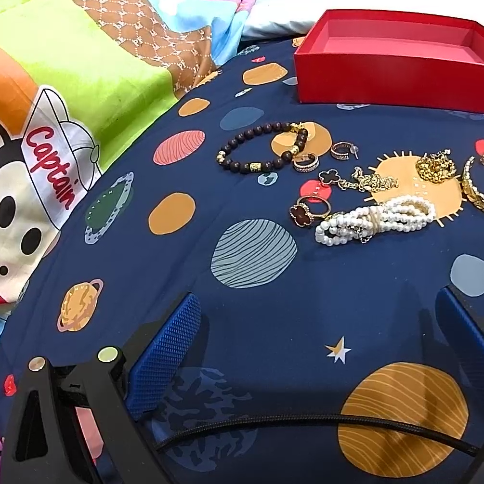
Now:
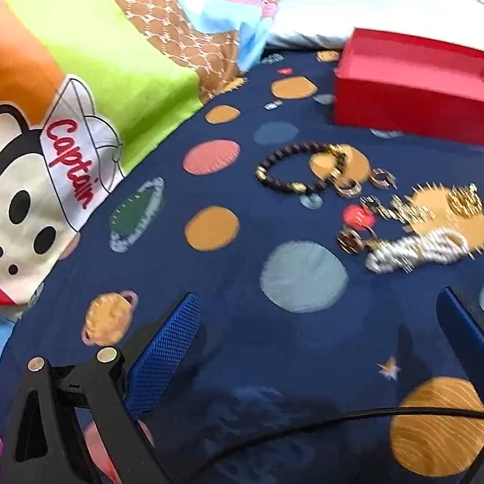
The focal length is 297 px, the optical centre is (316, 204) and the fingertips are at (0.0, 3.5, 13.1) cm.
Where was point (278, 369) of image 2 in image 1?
[221, 348]
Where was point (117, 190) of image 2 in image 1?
[94, 188]
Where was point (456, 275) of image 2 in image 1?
[421, 245]
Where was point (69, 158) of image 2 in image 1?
[48, 162]
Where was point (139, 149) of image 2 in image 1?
[116, 148]
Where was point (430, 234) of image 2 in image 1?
[390, 202]
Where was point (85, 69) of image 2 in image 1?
[58, 79]
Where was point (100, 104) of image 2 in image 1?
[73, 110]
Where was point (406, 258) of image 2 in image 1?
[359, 228]
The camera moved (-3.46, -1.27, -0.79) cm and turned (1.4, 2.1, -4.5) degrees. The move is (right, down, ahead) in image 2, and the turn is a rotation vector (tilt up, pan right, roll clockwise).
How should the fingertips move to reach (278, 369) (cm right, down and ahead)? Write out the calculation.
In image 1: (221, 348)
Lens distortion: too large to triangulate
Depth ≈ 12.3 cm
Right of the camera ≈ -1.8 cm
Down from the camera ≈ 7.7 cm
From the fingertips = (right, down, depth) - fingertips = (-1.8, 7.7, 12.3) - (0.0, 3.5, 13.1) = (-1.8, 4.2, -0.8) cm
If I closed now, would that point be between the fingertips? no
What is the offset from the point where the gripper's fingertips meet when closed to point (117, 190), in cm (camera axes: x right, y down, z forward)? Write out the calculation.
In image 1: (94, 188)
Lens distortion: too large to triangulate
Depth ≈ 21.0 cm
Right of the camera ≈ -16.8 cm
Down from the camera ≈ -1.2 cm
From the fingertips = (right, down, depth) - fingertips = (-16.8, -1.2, 21.0) - (0.0, 3.5, 13.1) = (-16.8, -4.7, 7.9) cm
If I closed now, would that point be between the fingertips? no
